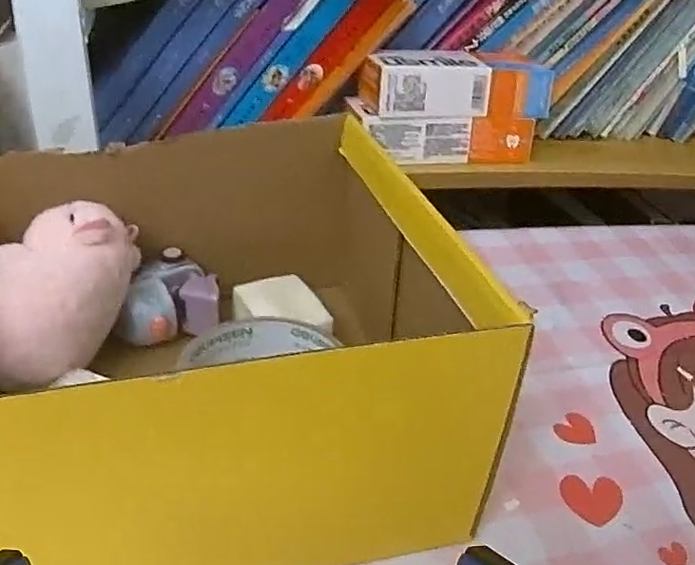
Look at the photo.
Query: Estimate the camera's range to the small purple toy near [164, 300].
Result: 38.1cm from the camera.
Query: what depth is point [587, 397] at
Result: Estimated at 39.0cm.
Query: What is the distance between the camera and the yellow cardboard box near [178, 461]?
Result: Around 22.3cm.
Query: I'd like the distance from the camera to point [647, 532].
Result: Maybe 30.9cm.
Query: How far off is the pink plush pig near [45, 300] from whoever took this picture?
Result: Roughly 32.2cm from the viewpoint.
